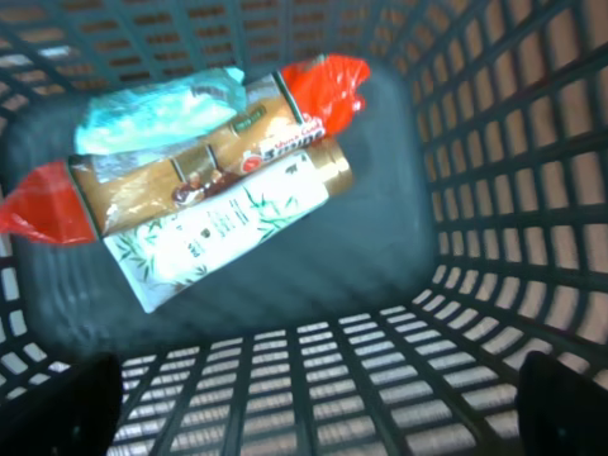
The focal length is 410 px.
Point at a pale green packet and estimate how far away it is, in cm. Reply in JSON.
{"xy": [157, 114], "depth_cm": 31.1}
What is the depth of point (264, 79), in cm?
34.2
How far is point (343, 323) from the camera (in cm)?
35.5
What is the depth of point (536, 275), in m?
0.262
